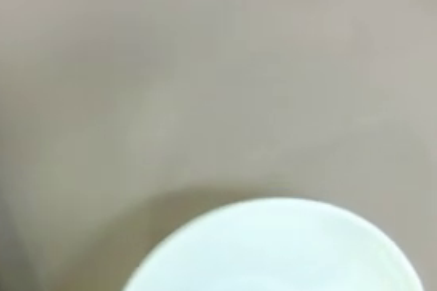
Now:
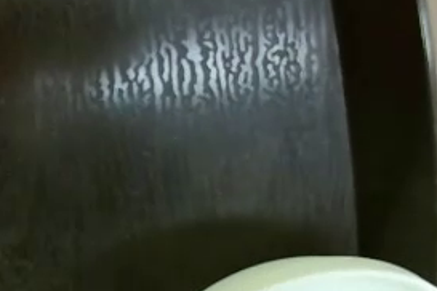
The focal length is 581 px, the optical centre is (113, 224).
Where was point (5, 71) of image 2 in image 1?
out of view
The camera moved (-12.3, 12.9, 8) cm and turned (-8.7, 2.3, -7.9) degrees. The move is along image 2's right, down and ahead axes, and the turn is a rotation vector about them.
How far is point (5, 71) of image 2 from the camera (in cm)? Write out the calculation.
Same point in image 1: out of view, so can't triangulate
Depth ≈ 15.8 cm
